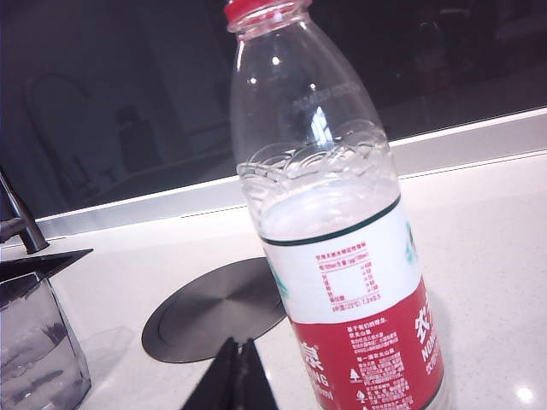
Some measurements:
[request] How much farther away does point (41, 192) sit than point (82, 341) (mm)?
[reply] 533
[request] How far from point (338, 94) is point (532, 169) (mm)?
[reply] 425
[request] what depth is point (532, 169) at
Report lengths in mm.
[reply] 464
[request] Quick one: point (338, 94) or point (510, 246), which is farther out from the camera?
[reply] point (510, 246)
